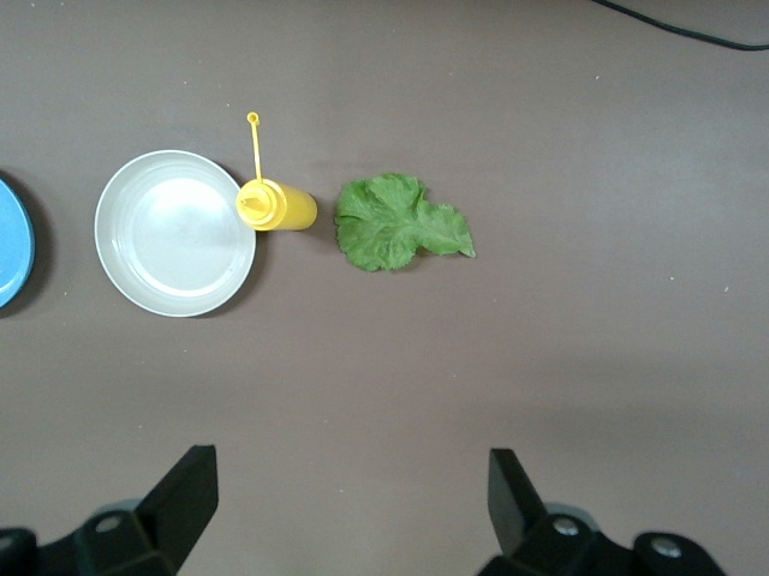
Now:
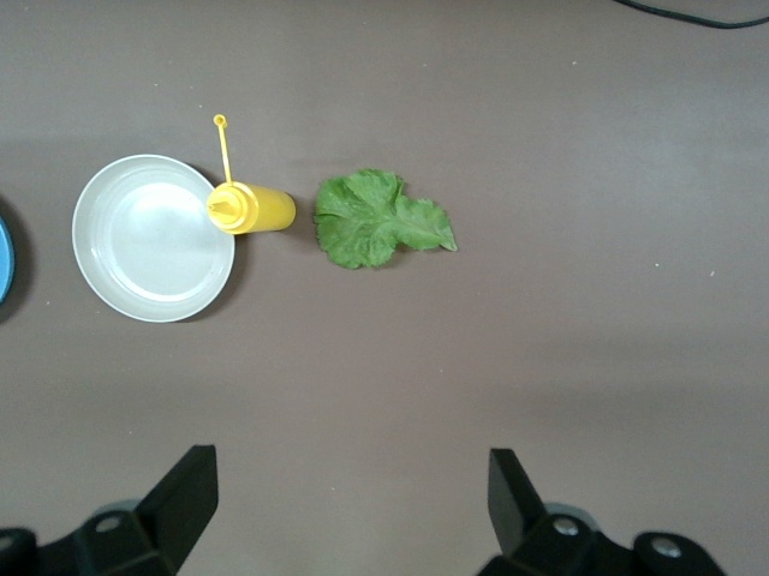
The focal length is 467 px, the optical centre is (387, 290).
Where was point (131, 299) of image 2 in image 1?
[149, 292]
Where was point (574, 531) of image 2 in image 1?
on the gripper
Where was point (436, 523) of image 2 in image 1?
[443, 530]
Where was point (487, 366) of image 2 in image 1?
[500, 373]
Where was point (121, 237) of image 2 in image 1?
[142, 230]
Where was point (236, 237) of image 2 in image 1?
[258, 234]
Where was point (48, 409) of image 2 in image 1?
[59, 400]
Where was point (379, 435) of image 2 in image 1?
[389, 438]
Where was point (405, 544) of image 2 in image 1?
[411, 549]
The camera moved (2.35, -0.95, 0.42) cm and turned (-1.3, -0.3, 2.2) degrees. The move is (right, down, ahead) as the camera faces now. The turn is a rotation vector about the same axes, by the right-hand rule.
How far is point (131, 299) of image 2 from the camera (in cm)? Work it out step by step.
In image 1: (149, 292)
Lens distortion: small
Without the rotation = (149, 292) rotated by (1.3, 0.3, -2.2) degrees = (152, 290)
Shift in x = 152 - 131 = 21 px
Pixels from centre = 152 - 387 = -235 px
Depth = (focal length · move right - pixels from centre · move ahead) / shift = (467 · 2.35 - (-235) · 0.42) / 21 = (1097.45 - (-98.7)) / 21 = 1196.15 / 21 = 57.0 cm
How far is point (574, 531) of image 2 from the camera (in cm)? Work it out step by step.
In image 1: it moves with the camera, so can't triangulate
Depth by eye ≈ 10.2 cm
